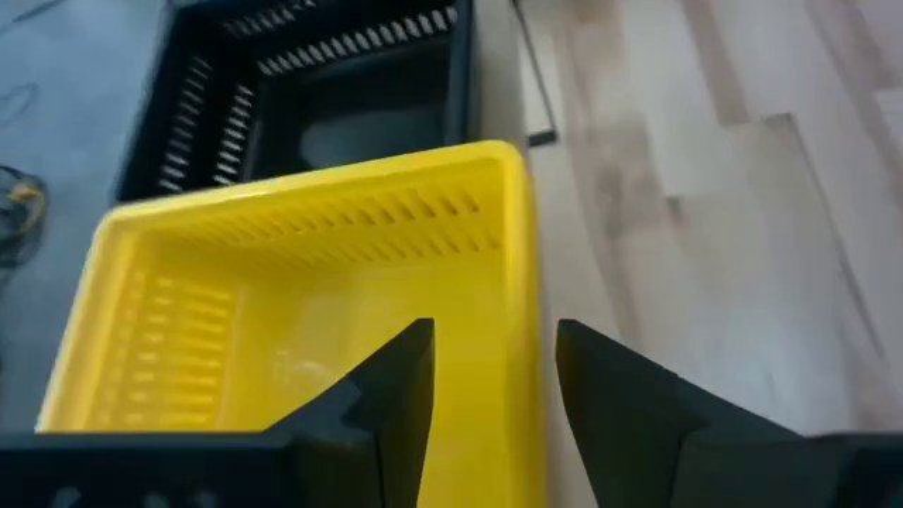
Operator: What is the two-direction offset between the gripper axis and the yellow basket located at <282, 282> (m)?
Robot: 0.090m to the left, 0.027m down
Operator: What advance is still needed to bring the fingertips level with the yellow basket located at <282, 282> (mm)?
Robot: approximately 97mm
